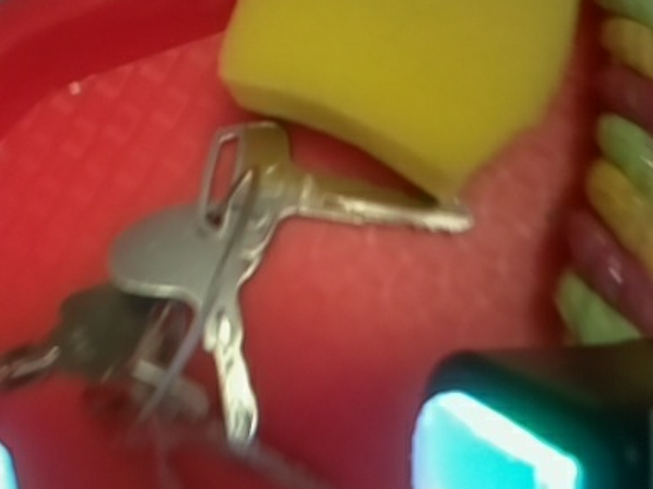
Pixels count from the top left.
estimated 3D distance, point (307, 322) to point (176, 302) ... 3 centimeters
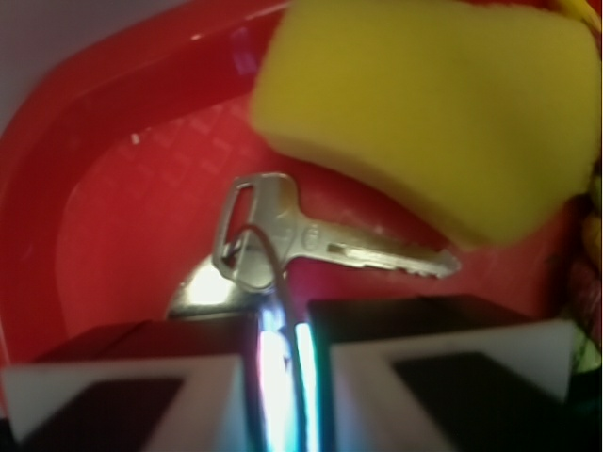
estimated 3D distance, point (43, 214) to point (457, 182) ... 10 centimeters
